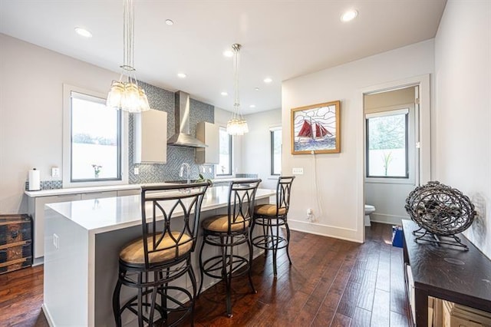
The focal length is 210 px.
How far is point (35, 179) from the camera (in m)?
2.701
